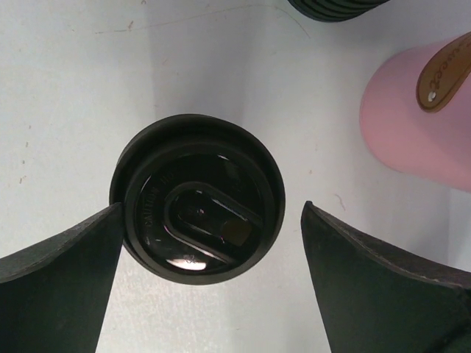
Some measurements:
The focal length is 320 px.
Along the approach direction, how far must the gripper still advance to reach the pink cup?
Answer:
Around 42 mm
How much left-right adjustment before the fingers are lined up with the pink cup?
Answer:
Right: 132 mm
